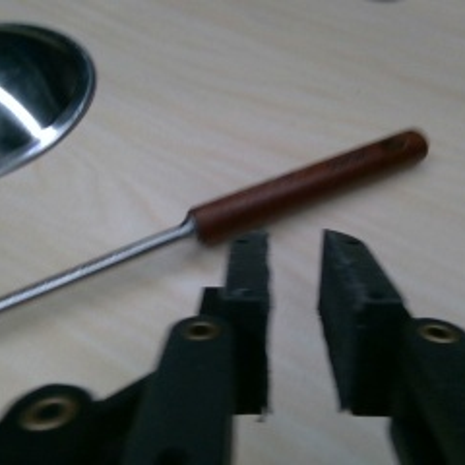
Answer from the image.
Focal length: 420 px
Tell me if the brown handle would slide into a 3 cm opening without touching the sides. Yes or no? Yes
